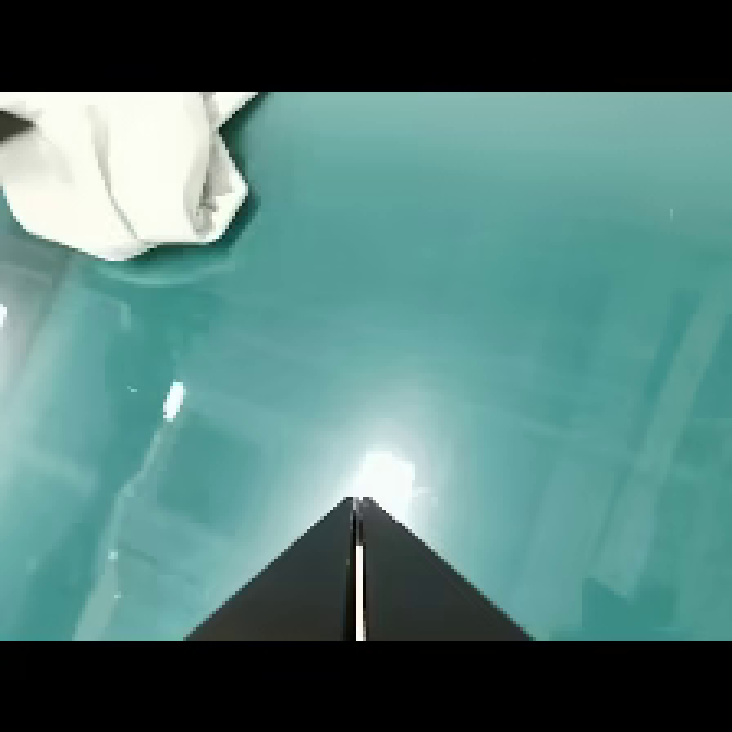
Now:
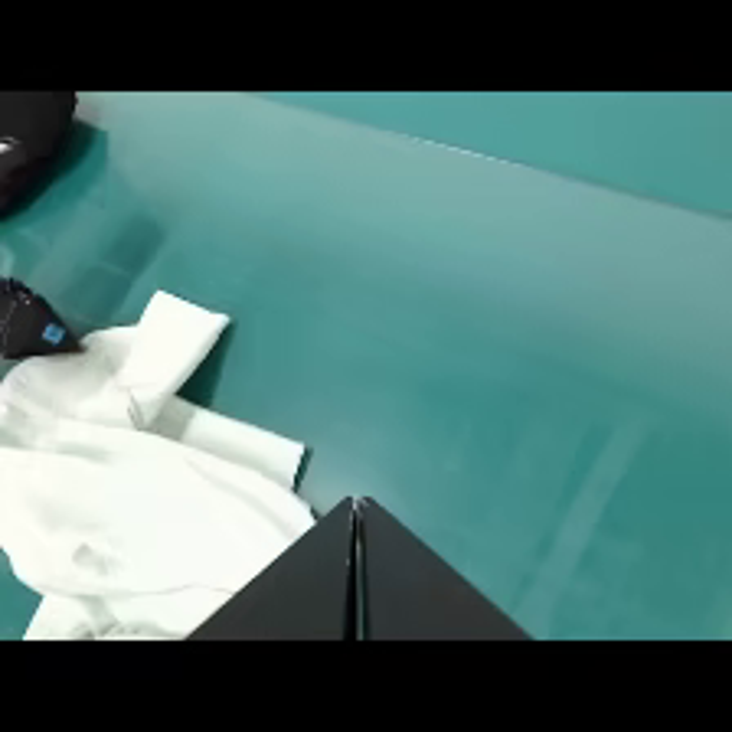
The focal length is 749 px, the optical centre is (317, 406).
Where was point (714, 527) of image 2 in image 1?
out of view
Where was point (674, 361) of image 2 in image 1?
out of view
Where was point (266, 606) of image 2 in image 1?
on the gripper
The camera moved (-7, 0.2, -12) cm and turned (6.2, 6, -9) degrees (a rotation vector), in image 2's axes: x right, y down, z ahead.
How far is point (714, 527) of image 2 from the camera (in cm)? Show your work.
In image 1: out of view, so can't triangulate
Depth by eye ≈ 51.9 cm
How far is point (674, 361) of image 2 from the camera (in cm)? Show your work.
In image 1: out of view, so can't triangulate
Depth by eye ≈ 57.1 cm
